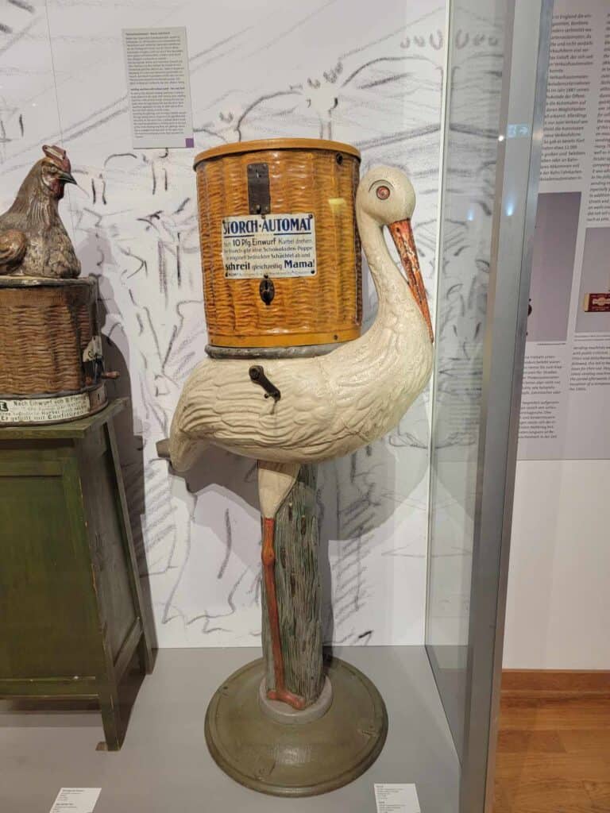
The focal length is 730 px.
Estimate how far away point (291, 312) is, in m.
1.632
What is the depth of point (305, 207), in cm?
159.0
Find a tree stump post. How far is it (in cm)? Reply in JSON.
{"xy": [298, 591], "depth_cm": 190.0}
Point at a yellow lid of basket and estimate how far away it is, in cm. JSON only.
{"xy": [276, 144], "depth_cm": 155.1}
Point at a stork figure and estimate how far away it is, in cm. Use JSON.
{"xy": [318, 386], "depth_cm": 159.4}
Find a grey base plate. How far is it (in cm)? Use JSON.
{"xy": [295, 744], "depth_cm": 193.1}
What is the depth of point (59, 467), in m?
1.813
